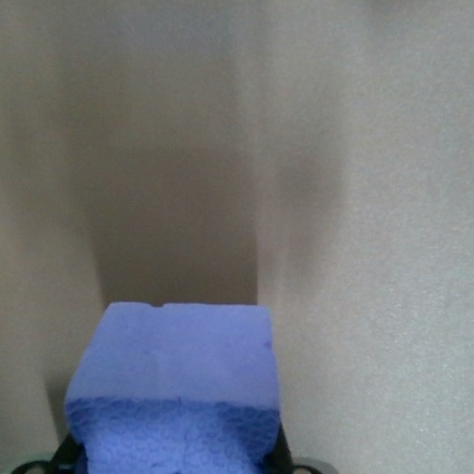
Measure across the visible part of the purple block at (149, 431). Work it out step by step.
Real size ≈ 5.3 cm
Opposite edges: (72, 431), (277, 431)
Apparent size = 277 − 72 = 205 px
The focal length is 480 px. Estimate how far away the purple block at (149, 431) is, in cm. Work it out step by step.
Distance = focal length × real size ÷ apparent size = 480 × 5.3 ÷ 205 = 12.4 cm
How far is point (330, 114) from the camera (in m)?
0.170
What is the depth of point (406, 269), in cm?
18.1
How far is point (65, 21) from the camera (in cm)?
17.9
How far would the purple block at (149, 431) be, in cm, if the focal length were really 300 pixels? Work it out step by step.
Distance = focal length × real size ÷ apparent size = 300 × 5.3 ÷ 205 = 7.8 cm
